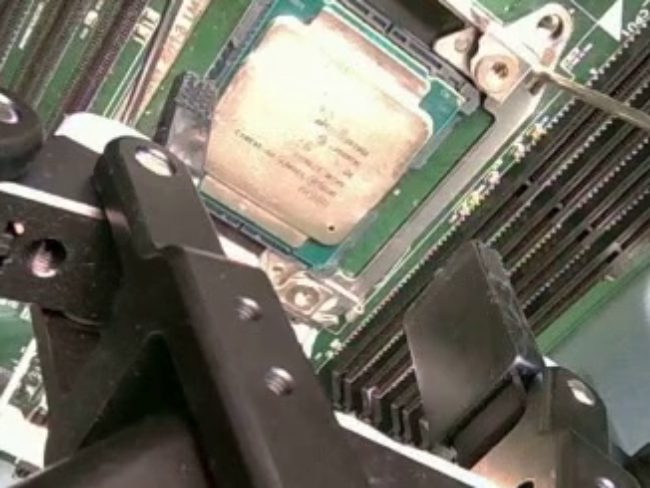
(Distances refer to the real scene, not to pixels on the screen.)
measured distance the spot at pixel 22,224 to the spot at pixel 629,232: 14.8 cm.
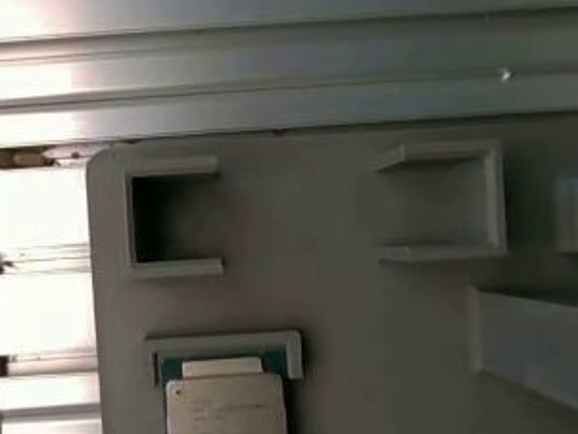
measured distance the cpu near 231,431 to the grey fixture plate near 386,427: 6.2 cm.
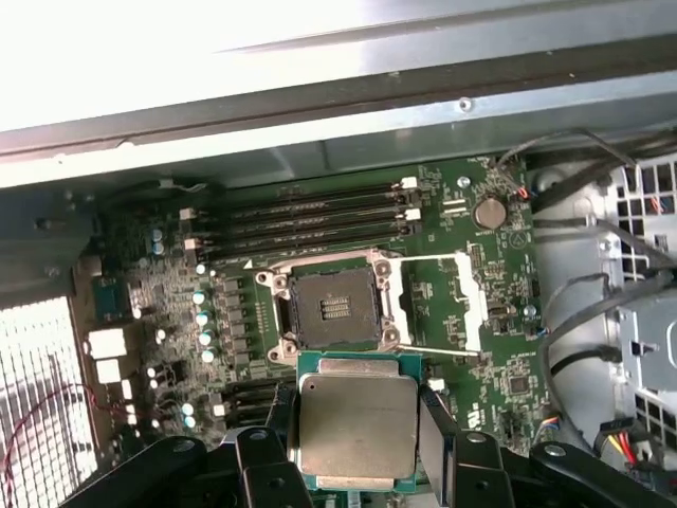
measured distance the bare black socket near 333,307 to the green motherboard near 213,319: 8.6 cm.
